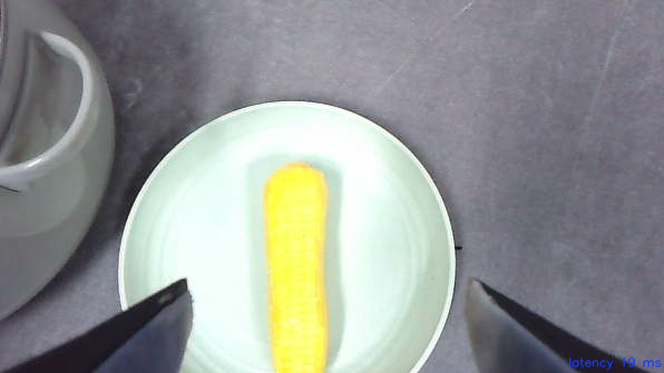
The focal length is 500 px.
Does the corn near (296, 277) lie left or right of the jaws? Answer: left
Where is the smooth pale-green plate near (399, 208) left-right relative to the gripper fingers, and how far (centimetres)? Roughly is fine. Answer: 5 cm to the right
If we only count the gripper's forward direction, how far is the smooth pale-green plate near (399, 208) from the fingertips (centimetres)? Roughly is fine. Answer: ~19 cm
